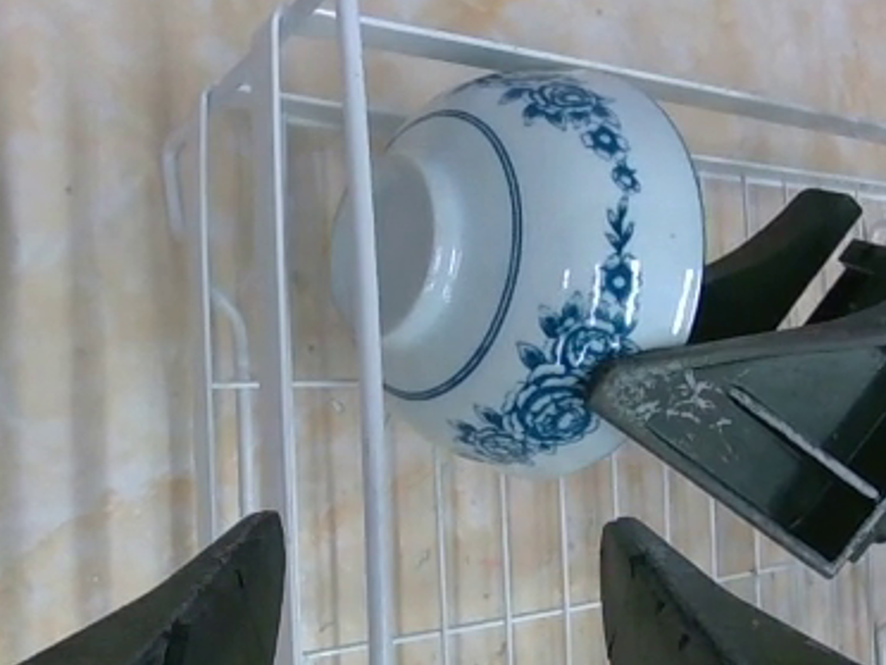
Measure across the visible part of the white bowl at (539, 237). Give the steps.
Real size ~ 10.3 cm
Edges: (532, 72), (551, 474)
Size in the image = sqrt((551 - 532)**2 + (474 - 72)**2) = 402 px
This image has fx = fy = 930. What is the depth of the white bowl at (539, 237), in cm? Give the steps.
Depth = focal length * real size / size in the image = 930 * 10.3 / 402 = 23.8 cm
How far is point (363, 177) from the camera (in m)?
0.199
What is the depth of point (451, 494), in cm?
36.9
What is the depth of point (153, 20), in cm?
31.2
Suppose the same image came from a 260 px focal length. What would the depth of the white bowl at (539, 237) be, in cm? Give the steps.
Depth = focal length * real size / size in the image = 260 * 10.3 / 402 = 6.7 cm
